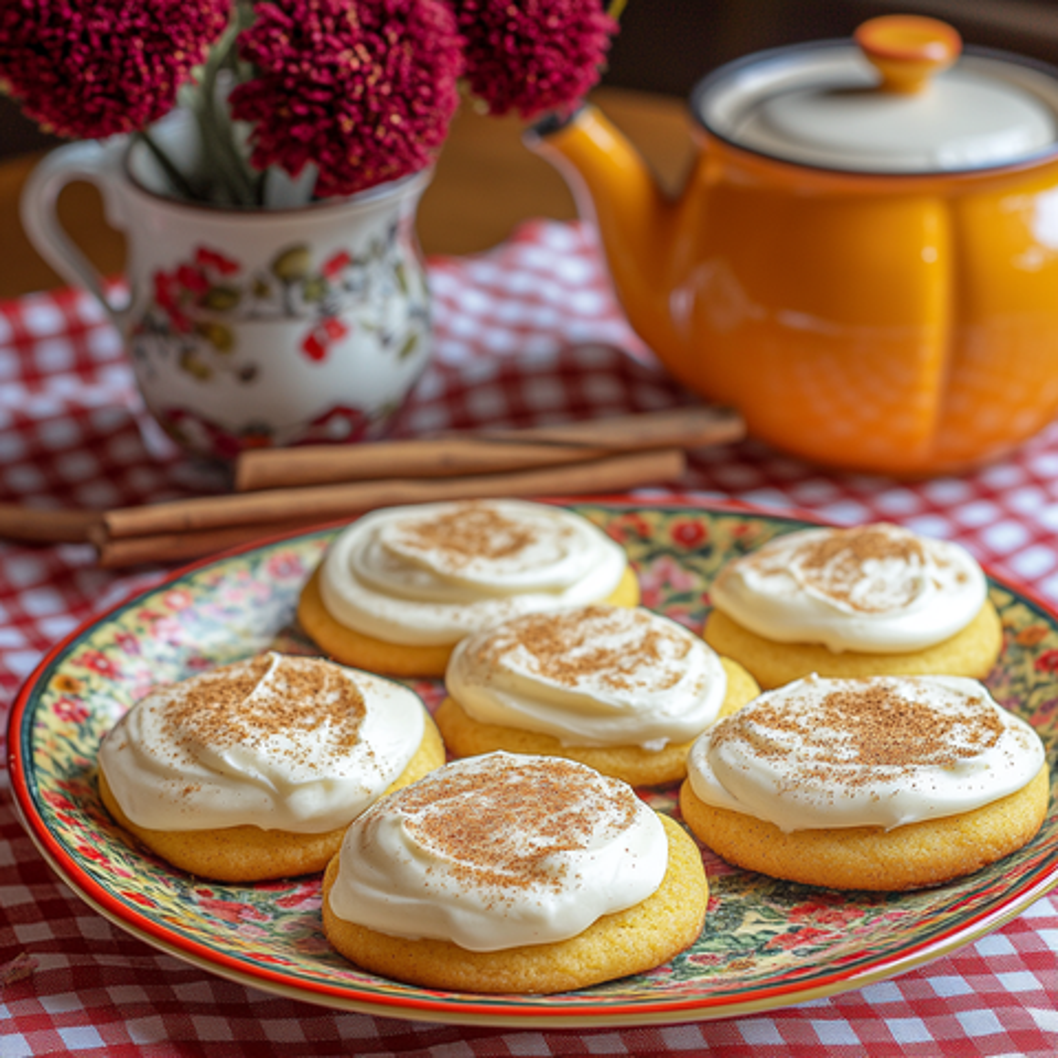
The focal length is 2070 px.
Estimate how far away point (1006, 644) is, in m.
0.469
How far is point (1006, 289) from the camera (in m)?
0.525
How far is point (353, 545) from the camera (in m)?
0.490
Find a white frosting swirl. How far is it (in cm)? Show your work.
Pixel: (865, 752)
Endpoints: (688, 765), (1041, 743)
Span in pixels = √((1041 − 688)² + (765 − 743)²) = 354 px
Real span ≈ 6.9 cm
Distance = focal length × real span ÷ span in pixels = 2070 × 6.9 ÷ 354 = 40.3 cm
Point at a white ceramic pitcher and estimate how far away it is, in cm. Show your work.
Pixel: (252, 303)
Endpoints: (23, 206), (419, 369)
Span in pixels = √((419 − 23)² + (369 − 206)²) = 428 px
Real span ≈ 11.1 cm
Distance = focal length × real span ÷ span in pixels = 2070 × 11.1 ÷ 428 = 53.7 cm
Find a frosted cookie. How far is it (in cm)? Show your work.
Pixel: (514, 882)
Endpoints: (325, 882), (704, 878)
Span in pixels = √((704 − 325)² + (882 − 878)²) = 379 px
Real span ≈ 7.0 cm
Distance = focal length × real span ÷ span in pixels = 2070 × 7.0 ÷ 379 = 38.2 cm
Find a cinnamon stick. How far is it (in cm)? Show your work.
Pixel: (391, 494)
Endpoints: (104, 525), (682, 463)
Span in pixels = √((682 − 104)² + (525 − 463)²) = 581 px
Real span ≈ 15.0 cm
Distance = focal length × real span ÷ span in pixels = 2070 × 15.0 ÷ 581 = 53.4 cm
